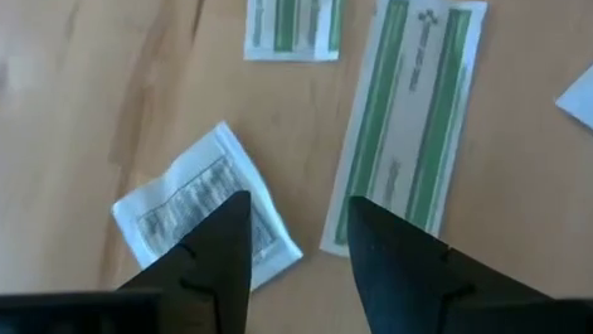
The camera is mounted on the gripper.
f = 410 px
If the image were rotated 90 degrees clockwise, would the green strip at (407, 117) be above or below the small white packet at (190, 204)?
Below

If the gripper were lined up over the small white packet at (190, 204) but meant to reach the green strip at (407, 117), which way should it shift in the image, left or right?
Right

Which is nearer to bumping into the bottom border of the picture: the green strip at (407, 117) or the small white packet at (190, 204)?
The small white packet

